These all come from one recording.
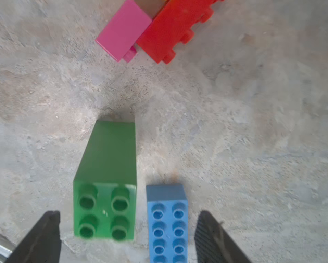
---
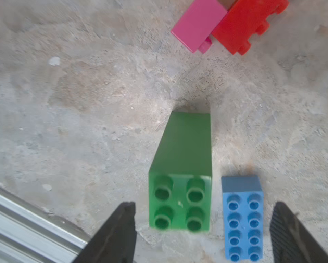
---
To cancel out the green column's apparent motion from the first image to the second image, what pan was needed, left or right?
right

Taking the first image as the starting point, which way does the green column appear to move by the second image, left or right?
right

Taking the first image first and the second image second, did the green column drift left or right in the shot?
right

